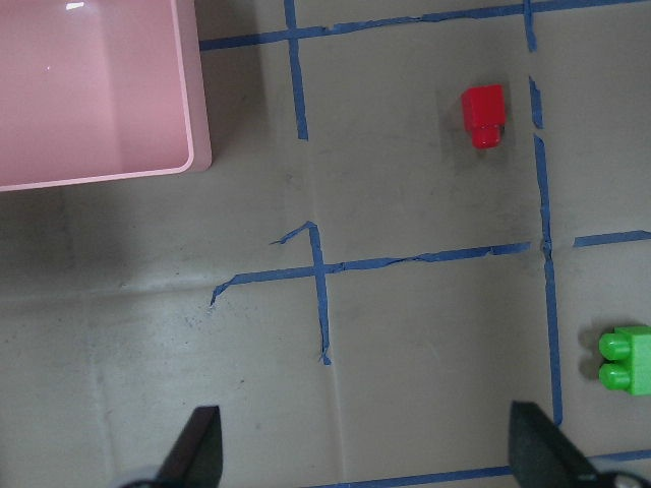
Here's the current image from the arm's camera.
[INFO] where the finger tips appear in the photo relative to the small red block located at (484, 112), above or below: Below
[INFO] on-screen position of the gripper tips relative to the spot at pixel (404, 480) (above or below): Above
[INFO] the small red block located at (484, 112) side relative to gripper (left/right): Right
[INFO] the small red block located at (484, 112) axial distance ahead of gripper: 0.305m
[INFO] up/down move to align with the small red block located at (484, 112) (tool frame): Up by 0.149m
